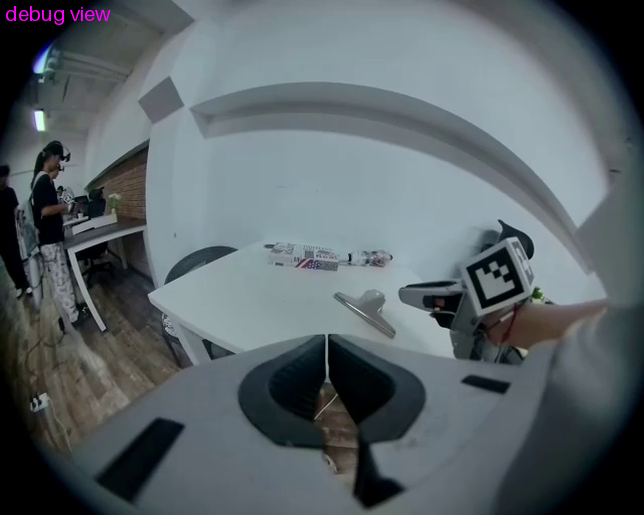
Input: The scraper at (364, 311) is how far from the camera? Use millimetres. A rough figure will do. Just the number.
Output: 344
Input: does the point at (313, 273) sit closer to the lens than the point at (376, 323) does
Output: Nope
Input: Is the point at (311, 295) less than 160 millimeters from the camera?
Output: Nope
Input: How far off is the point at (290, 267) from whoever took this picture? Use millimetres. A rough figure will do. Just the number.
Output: 535
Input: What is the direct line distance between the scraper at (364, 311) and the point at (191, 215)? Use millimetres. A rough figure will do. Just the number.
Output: 1066
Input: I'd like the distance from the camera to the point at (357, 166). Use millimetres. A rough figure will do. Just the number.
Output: 615
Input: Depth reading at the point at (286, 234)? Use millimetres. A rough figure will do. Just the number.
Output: 769
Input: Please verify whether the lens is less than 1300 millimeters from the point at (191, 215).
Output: Yep
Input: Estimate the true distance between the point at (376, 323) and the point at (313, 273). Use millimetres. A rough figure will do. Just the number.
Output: 272
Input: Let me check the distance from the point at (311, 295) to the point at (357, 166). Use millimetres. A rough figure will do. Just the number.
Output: 589
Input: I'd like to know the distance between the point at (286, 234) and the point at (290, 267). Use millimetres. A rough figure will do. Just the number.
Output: 289
